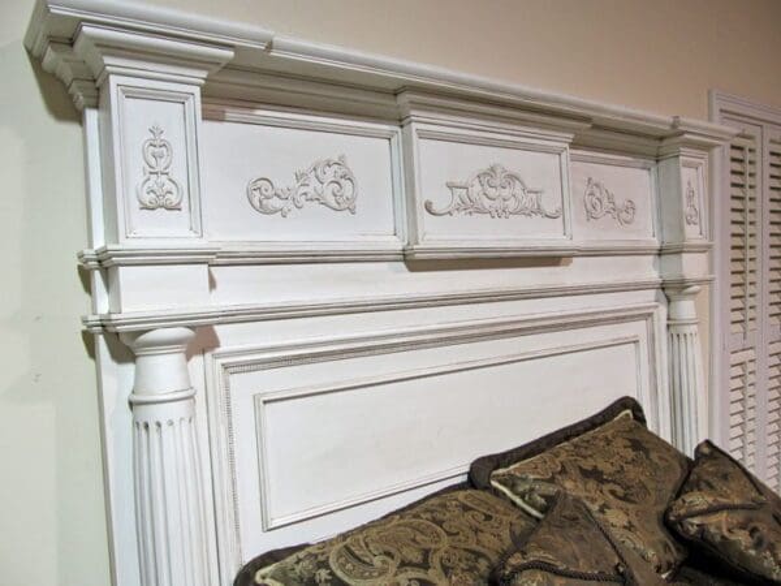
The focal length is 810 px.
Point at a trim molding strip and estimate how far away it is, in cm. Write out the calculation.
Location: (348, 306)
Edge pixels: (86, 326), (660, 283)
Apparent size = sqrt((660 - 86)^2 + (326 - 283)^2) = 576 px
Actual size ≈ 157.8 cm
Distance from the camera = focal length * actual size / apparent size = 810 * 157.8 / 576 = 221.9 cm
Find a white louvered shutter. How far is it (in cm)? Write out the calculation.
Location: (743, 296)
Edge pixels: (743, 460), (746, 132)
Apparent size = sqrt((746 - 743)^2 + (460 - 132)^2) = 328 px
Actual size ≈ 156.1 cm
Distance from the camera = focal length * actual size / apparent size = 810 * 156.1 / 328 = 385.5 cm
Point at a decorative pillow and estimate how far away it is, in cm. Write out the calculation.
Location: (609, 485)
Edge pixels: (495, 472), (669, 500)
Apparent size = sqrt((669 - 495)^2 + (500 - 472)^2) = 176 px
Actual size ≈ 55.7 cm
Distance from the camera = focal length * actual size / apparent size = 810 * 55.7 / 176 = 256.3 cm
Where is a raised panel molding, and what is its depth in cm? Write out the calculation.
Location: (391, 347)
Edge pixels: (211, 440), (660, 319)
Apparent size = sqrt((660 - 211)^2 + (440 - 319)^2) = 465 px
Actual size ≈ 137.6 cm
Distance from the camera = focal length * actual size / apparent size = 810 * 137.6 / 465 = 239.7 cm
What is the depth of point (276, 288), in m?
2.284
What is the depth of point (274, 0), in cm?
233.2
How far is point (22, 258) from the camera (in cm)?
199.6
